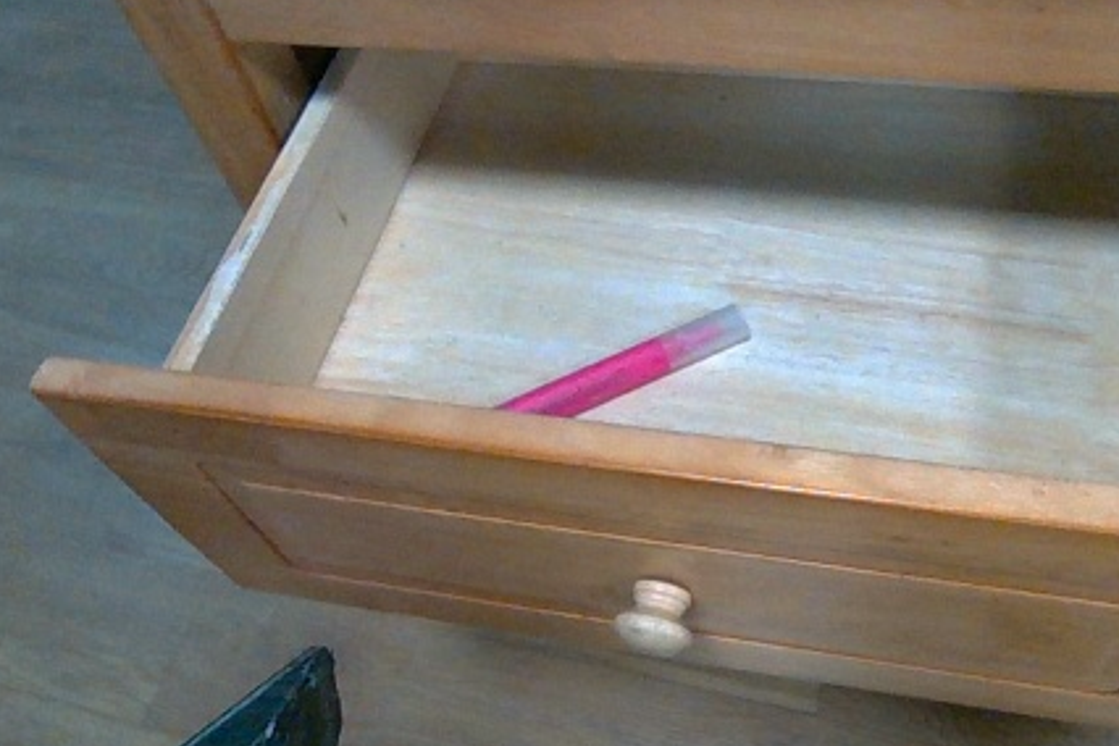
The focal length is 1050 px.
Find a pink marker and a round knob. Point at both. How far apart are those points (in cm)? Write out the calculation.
Pink marker: pixel (723, 329), depth ≈ 41.3 cm
Round knob: pixel (652, 631), depth ≈ 31.4 cm
Gap across the image ≈ 10.5 cm
Depth gap = 41.3 - 31.4 = 9.9 cm
Distance = √(gap across the image² + depth gap²) = √(10.5² + 9.9²) = 14.4 cm
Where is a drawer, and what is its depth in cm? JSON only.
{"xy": [1067, 531], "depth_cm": 25.1}
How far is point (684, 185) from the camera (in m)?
0.469
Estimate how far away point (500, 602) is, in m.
0.376
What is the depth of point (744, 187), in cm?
46.5
